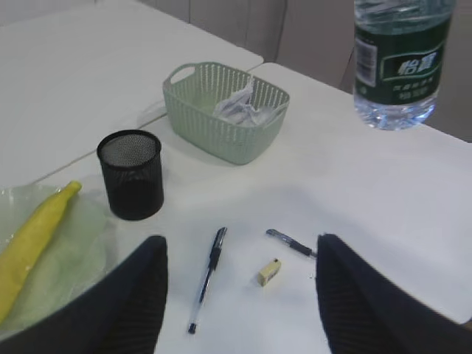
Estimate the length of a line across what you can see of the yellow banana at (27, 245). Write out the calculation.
Actual size ≈ 3.7 cm
Edges: (12, 237), (40, 253)
Size in the image = √((40 - 12)² + (253 - 237)²) = 32 px
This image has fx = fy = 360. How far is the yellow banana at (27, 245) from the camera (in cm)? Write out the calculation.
Distance = focal length × actual size / size in the image = 360 × 3.7 / 32 = 41.6 cm
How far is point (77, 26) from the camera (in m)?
0.978
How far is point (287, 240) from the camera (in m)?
0.518
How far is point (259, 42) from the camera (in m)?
1.873
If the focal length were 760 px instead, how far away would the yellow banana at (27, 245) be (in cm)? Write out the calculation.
Distance = focal length × actual size / size in the image = 760 × 3.7 / 32 = 87.9 cm
